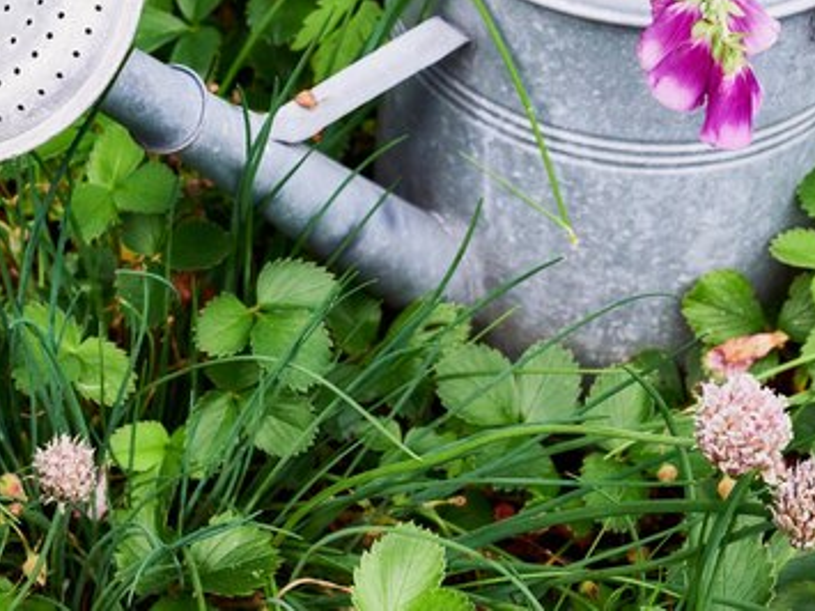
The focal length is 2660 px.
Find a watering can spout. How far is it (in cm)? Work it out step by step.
Pixel: (308, 171)
Edges: (125, 70), (478, 281)
Apparent size = sqrt((478 - 125)**2 + (281 - 70)**2) = 411 px
Real size ~ 17.6 cm
Distance from the camera = focal length * real size / apparent size = 2660 * 17.6 / 411 = 113.9 cm
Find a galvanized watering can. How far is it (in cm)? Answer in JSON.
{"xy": [529, 5], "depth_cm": 112.4}
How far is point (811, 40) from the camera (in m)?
1.140
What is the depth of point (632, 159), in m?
1.157
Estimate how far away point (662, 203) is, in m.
1.176
